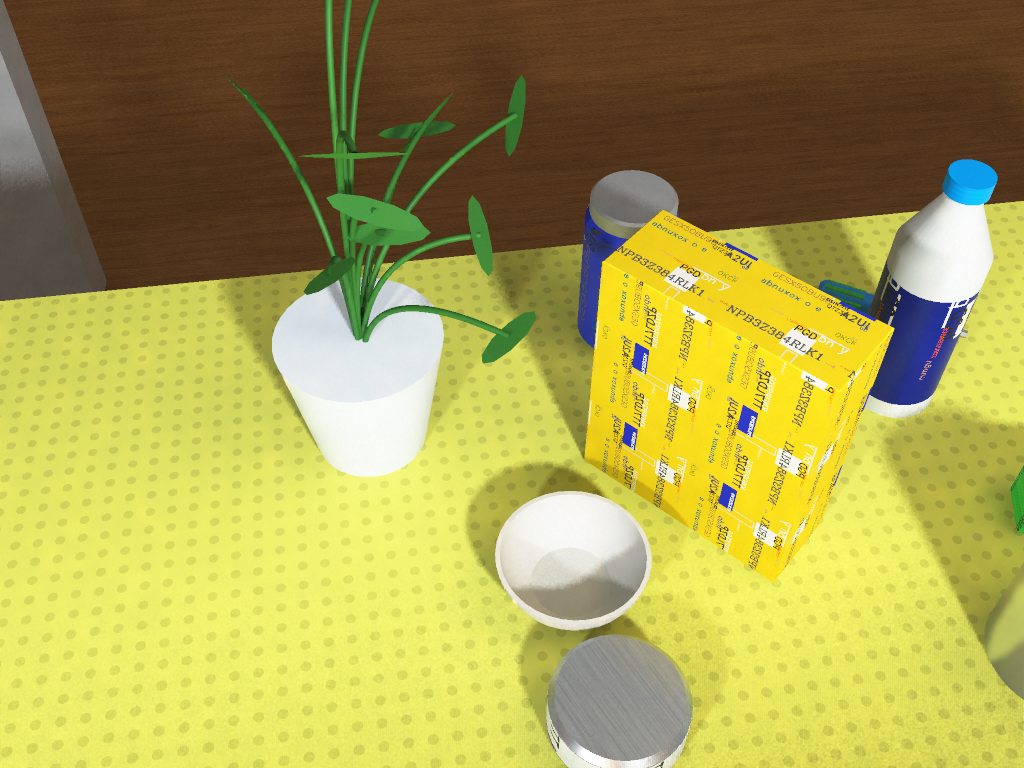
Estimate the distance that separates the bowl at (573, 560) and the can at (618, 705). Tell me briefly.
About 123 mm apart.

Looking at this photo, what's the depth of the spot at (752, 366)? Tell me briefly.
It's roughly 629 mm from the lens.

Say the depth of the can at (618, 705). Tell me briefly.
That's 648 mm.

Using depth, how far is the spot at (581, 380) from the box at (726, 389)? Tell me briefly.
216 mm

